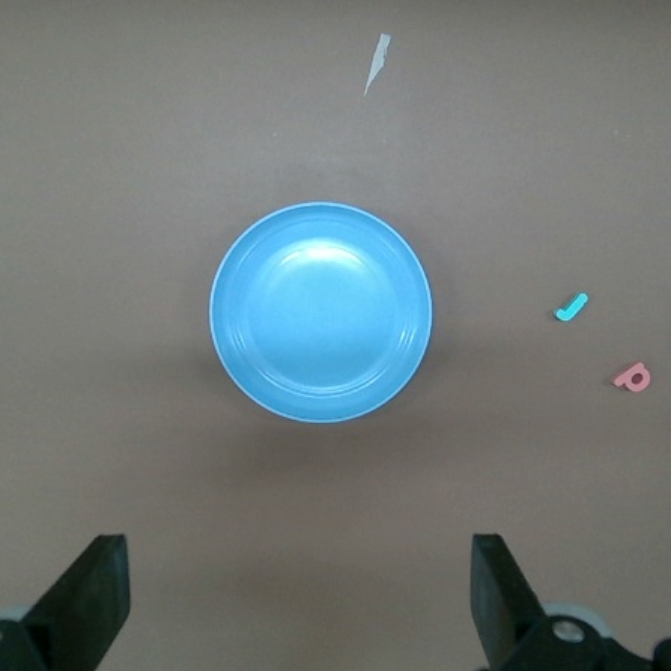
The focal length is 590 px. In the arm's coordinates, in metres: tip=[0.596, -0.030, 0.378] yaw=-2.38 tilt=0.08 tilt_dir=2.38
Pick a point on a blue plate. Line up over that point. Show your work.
Blue plate: at (322, 294)
Where the gripper would land: (326, 326)
Gap right in the picture ≈ -0.003 m
Gap up in the picture ≈ 0.030 m
Picture right, in the arm's axes = (cos(yaw), sin(yaw)) = (cos(-2.38), sin(-2.38)) = (-0.724, -0.690)
Picture up, in the arm's axes = (-sin(yaw), cos(yaw)) = (0.690, -0.724)
Move = gap right × picture right + gap up × picture up = -0.003 × (-0.724, -0.690) + 0.030 × (0.690, -0.724) = (0.023, -0.020) m
Goal = tip + move = (0.596, -0.030) + (0.023, -0.020) = (0.619, -0.050) m
Length of the move = √(0.023² + (-0.020)²) = 0.030 m
Already lined up (within 0.02 m)? 0.030 ≥ 0.02, so no
